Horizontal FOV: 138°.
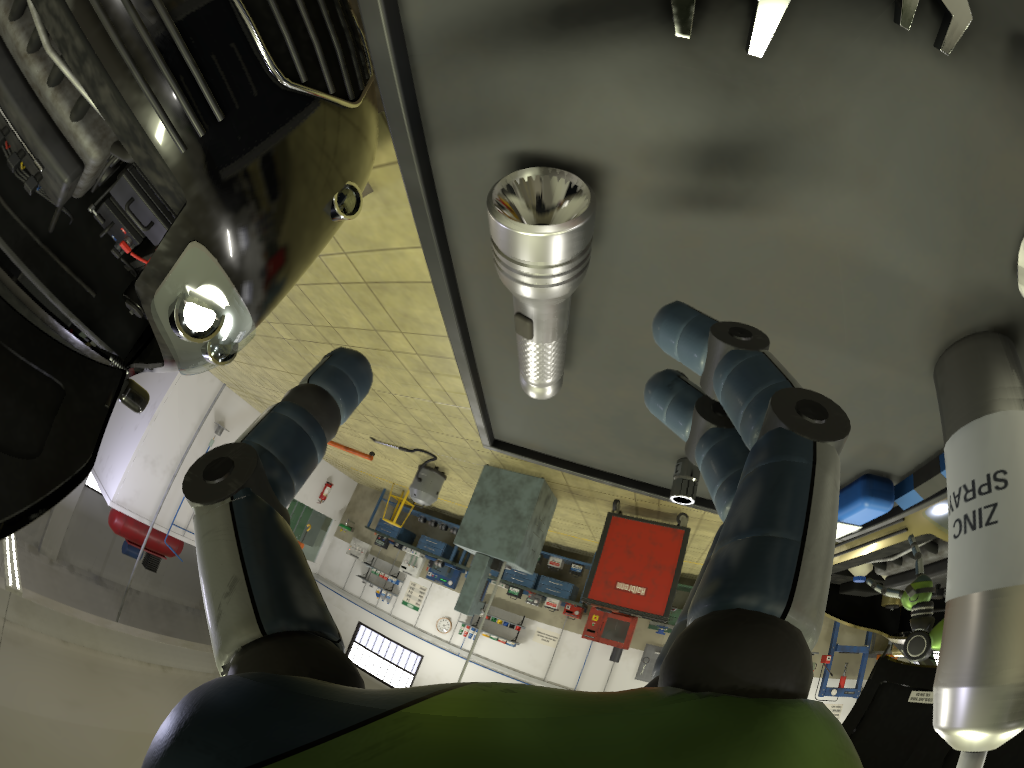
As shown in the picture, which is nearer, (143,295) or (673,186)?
(673,186)

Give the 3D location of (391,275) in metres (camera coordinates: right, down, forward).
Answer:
(-0.555, -0.500, 1.865)

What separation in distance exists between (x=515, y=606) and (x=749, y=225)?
750.5 centimetres

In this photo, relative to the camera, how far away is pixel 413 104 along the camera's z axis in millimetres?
153

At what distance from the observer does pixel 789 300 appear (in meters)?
0.176

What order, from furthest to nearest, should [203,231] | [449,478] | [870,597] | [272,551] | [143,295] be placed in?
1. [449,478]
2. [870,597]
3. [143,295]
4. [203,231]
5. [272,551]

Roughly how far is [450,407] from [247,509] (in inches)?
116.27

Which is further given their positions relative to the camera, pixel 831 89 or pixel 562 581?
pixel 562 581

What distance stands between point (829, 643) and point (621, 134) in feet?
25.938

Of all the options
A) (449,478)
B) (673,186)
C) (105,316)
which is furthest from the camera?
(449,478)

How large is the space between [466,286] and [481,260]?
0.096 feet

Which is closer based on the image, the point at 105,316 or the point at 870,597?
the point at 105,316

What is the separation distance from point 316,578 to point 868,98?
9.883m

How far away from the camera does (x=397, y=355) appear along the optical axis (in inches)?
101.06

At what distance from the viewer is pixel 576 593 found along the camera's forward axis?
20.608 feet

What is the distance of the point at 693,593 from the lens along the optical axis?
0.068m

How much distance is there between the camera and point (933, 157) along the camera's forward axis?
0.278ft

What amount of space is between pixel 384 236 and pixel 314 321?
1.225m

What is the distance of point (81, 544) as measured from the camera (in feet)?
15.747

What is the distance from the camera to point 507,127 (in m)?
0.157

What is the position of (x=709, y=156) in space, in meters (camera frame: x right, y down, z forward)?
(0.076, -0.088, 0.136)

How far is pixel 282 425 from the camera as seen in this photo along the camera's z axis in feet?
0.297

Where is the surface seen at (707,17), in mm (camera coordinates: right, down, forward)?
(63, -118, 91)
